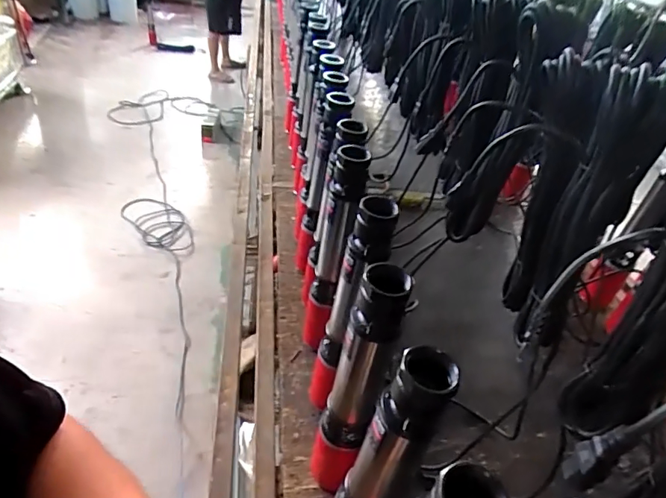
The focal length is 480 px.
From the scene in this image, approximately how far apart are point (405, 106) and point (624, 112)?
835 mm

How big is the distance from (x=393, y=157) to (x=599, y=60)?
1.02 metres

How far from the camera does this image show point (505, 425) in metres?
0.92

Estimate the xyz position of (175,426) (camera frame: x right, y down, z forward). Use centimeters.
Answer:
(-55.8, 63.2, 169.0)

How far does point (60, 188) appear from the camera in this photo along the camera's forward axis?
7.865 feet

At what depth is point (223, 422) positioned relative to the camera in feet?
2.80

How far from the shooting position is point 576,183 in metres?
0.51

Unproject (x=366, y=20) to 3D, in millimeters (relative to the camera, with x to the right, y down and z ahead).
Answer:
(83, -571, 1189)

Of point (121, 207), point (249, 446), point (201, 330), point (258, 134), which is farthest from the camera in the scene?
point (258, 134)

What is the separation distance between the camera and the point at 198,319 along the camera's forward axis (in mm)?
2053

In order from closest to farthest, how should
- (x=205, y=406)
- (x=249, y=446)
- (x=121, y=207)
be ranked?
(x=249, y=446) < (x=205, y=406) < (x=121, y=207)

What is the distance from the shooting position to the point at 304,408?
0.88 m

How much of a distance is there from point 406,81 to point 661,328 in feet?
2.91

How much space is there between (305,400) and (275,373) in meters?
0.09

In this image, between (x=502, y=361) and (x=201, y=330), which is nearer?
(x=502, y=361)

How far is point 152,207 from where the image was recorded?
98.49 inches

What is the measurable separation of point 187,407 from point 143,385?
0.20 metres

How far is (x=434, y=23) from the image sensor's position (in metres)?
0.95

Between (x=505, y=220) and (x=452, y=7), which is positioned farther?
(x=505, y=220)

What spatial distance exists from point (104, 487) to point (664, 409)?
38.6 centimetres

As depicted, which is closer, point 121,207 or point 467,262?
point 467,262

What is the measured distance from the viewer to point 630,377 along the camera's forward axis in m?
0.46

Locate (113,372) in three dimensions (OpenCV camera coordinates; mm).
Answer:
(-835, 469, 1810)
